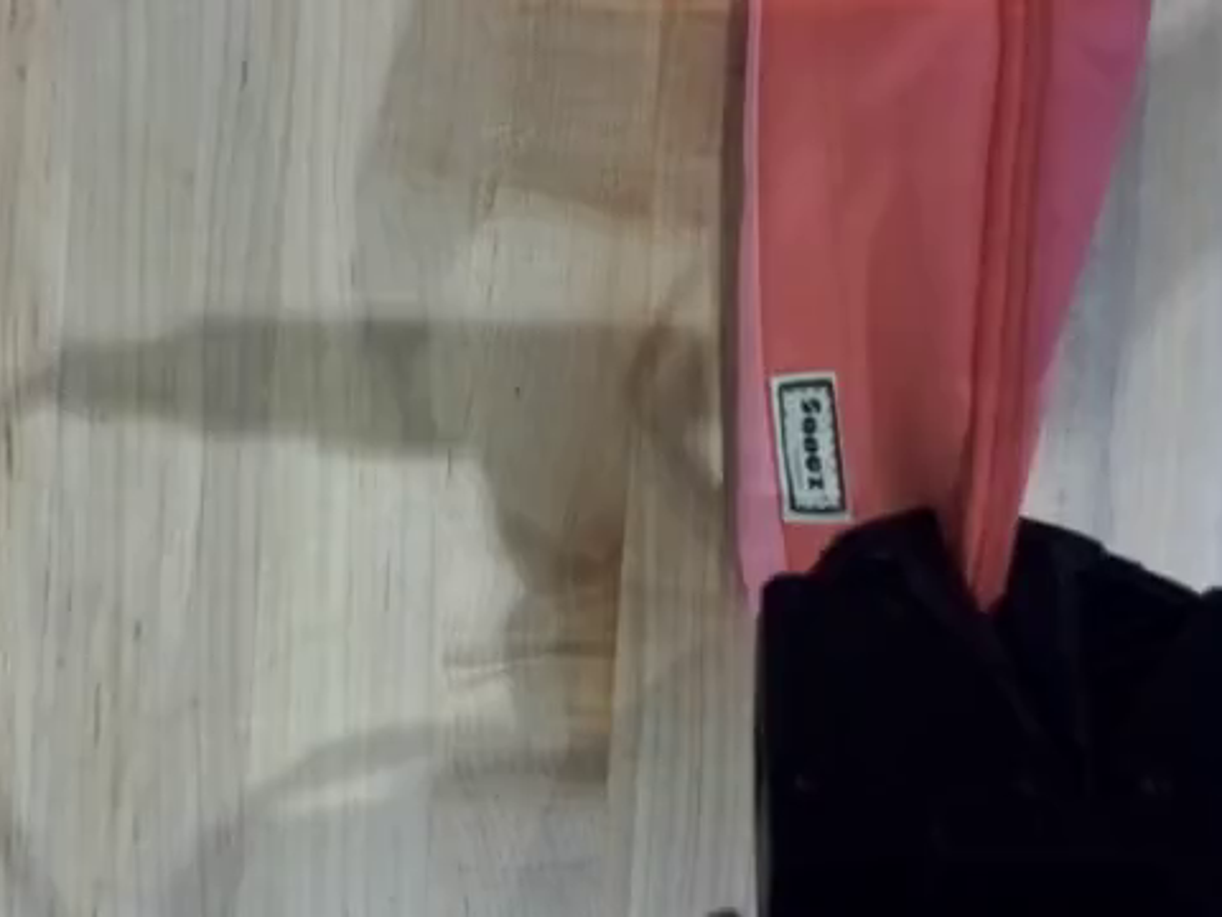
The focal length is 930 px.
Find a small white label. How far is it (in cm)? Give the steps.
Position in the image: (803, 393)
Opposite edges: (801, 376), (817, 520)
Size in the image = sqrt((817 - 801)^2 + (520 - 376)^2) = 145 px
Real size ≈ 3.4 cm
Depth = focal length * real size / size in the image = 930 * 3.4 / 145 = 21.8 cm
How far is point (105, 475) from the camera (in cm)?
22.2
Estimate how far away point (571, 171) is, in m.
0.250
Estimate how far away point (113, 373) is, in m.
0.222
